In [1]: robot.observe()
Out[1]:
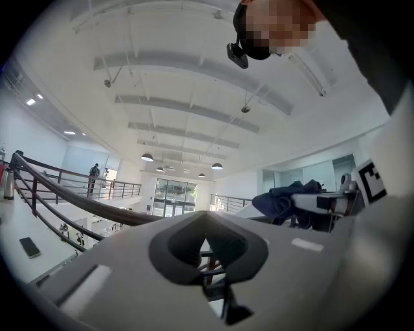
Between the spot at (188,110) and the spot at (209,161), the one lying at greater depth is the spot at (209,161).
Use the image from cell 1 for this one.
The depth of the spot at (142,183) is 6.26 m.
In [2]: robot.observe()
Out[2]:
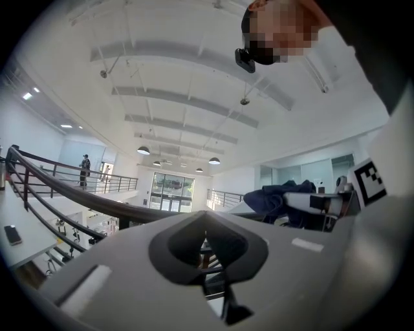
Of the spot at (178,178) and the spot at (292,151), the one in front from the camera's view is the spot at (292,151).
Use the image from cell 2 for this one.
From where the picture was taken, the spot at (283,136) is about 2.32 m away.
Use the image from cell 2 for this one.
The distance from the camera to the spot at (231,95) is 2.33 m.
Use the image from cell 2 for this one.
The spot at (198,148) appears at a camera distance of 5.21 m.
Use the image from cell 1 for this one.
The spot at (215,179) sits 6.47 m from the camera.
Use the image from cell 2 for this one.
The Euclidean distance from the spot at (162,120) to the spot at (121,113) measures 1.76 m.
